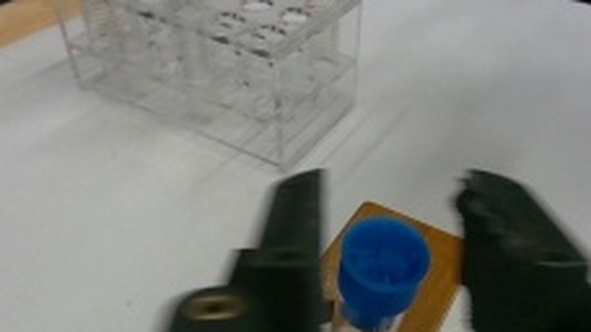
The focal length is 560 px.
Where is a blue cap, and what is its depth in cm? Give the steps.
Position in the image: (384, 255)
Edges: (350, 323), (401, 221)
Span in the image = √((401 - 350)² + (323 - 221)²) = 114 px
Actual span ≈ 1.9 cm
Distance from the camera = focal length · actual span / span in the image = 560 · 1.9 / 114 = 9.3 cm
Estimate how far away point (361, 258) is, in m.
0.089
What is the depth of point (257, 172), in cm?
30.1
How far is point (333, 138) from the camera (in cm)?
32.6
